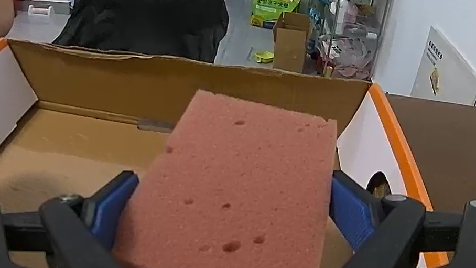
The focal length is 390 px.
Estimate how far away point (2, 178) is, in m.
0.26
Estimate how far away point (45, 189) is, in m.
0.26
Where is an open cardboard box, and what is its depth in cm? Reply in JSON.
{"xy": [180, 75], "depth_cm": 31.4}
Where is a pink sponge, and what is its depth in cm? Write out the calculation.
Pixel: (238, 191)
Endpoints: (140, 178), (328, 214)
Apparent size = sqrt((328 - 140)**2 + (214 - 178)**2) = 191 px
True size ~ 6.6 cm
Depth = focal length * true size / apparent size = 390 * 6.6 / 191 = 13.5 cm
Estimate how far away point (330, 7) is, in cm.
200.2
